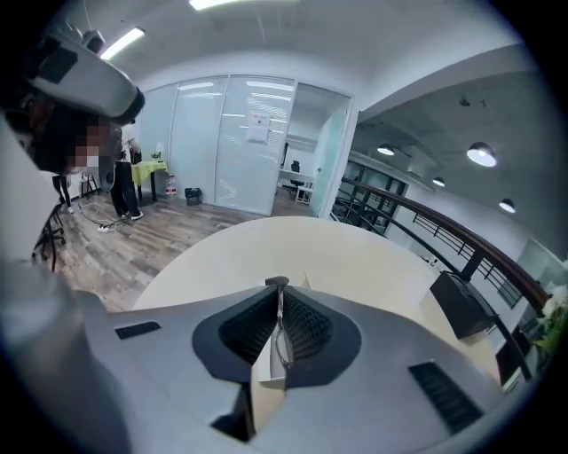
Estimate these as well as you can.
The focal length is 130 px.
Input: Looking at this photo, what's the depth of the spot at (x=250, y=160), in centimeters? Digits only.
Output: 209.0
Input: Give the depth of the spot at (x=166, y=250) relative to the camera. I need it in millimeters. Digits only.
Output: 1251
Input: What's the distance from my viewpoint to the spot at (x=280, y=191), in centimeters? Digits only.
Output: 467.5
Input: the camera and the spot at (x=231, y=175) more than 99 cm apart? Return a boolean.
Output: True
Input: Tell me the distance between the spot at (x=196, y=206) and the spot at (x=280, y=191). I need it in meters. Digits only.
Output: 2.965
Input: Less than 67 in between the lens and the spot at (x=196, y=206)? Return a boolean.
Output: False
